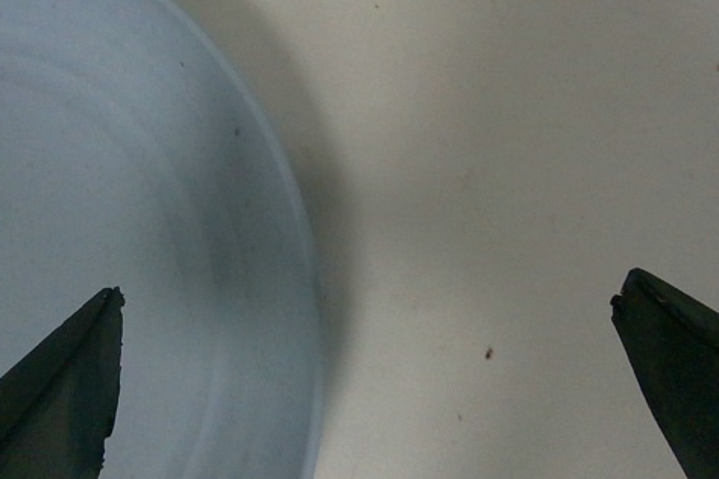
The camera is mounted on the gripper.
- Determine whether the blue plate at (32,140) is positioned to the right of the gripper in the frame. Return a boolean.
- false
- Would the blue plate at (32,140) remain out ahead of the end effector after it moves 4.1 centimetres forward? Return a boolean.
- true
